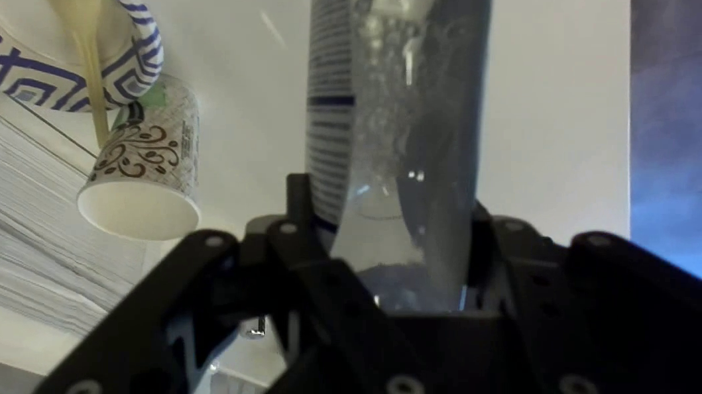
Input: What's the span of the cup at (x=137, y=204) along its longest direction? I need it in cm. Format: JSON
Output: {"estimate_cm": 10.8}
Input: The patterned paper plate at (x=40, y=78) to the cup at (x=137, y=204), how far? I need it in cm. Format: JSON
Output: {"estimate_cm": 13.2}
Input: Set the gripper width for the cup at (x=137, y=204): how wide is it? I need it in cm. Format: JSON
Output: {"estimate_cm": 7.1}
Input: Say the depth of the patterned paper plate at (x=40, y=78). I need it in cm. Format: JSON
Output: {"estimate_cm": 38.0}
